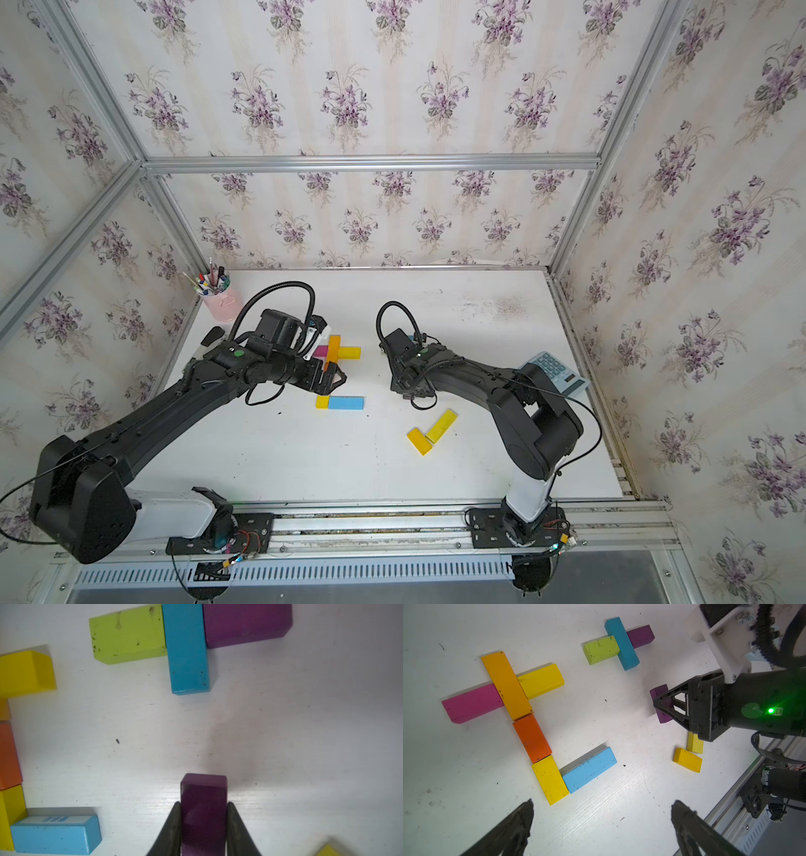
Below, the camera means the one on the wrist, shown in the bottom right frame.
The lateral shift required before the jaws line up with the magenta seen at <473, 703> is 16.8 centimetres left.
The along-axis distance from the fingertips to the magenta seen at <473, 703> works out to 11.6 centimetres.
